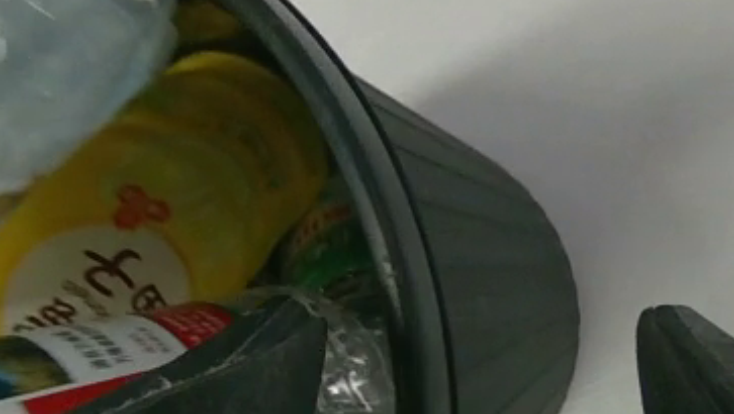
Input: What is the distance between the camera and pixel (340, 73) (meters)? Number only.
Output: 0.171
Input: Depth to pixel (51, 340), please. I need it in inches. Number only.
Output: 7.0
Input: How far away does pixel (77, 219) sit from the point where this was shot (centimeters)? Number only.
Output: 23.4
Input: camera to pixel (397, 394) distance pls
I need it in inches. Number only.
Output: 6.4
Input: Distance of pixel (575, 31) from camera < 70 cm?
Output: Yes
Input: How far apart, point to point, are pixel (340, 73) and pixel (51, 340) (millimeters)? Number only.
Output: 76
